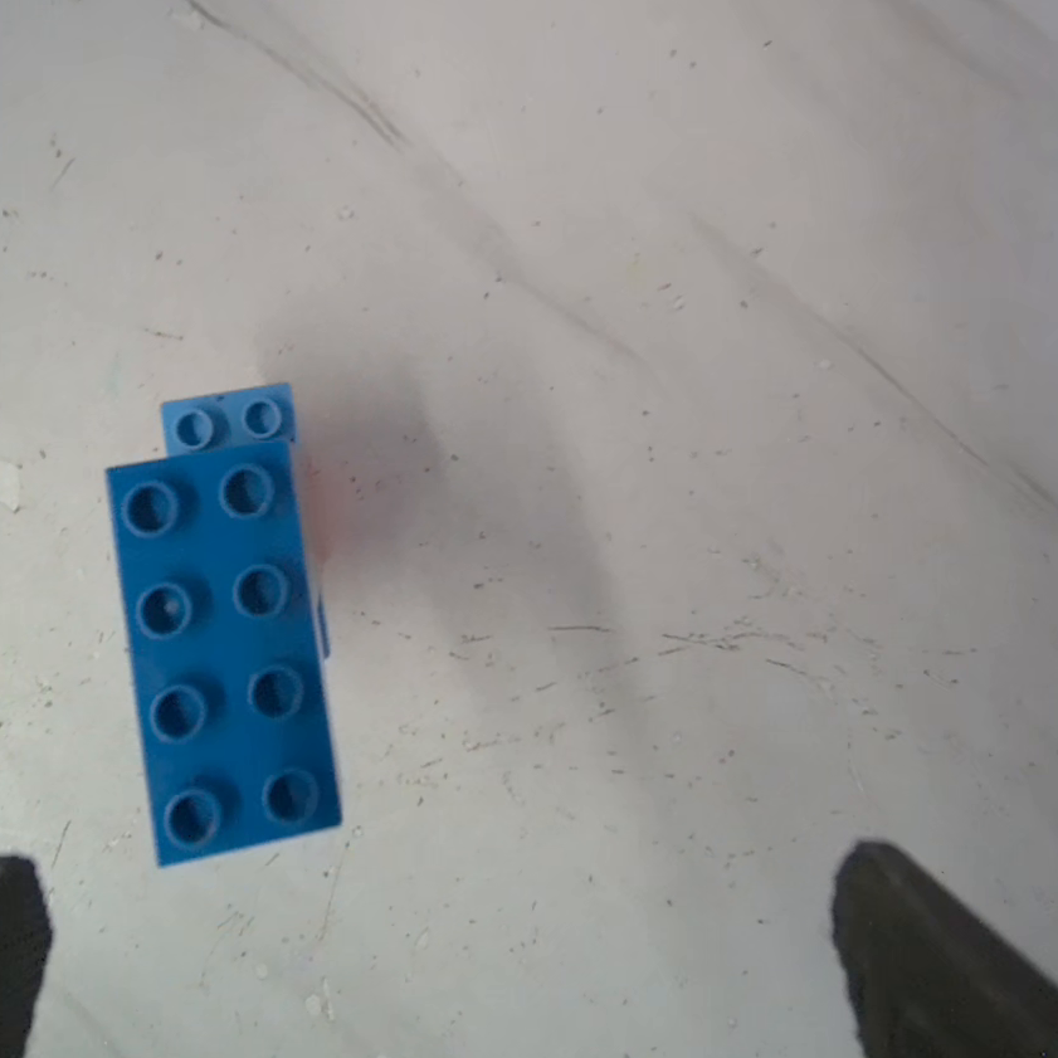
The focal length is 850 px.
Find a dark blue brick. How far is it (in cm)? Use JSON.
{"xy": [223, 653], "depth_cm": 14.5}
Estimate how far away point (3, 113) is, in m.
0.261
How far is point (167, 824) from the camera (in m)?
0.139
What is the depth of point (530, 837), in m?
0.263
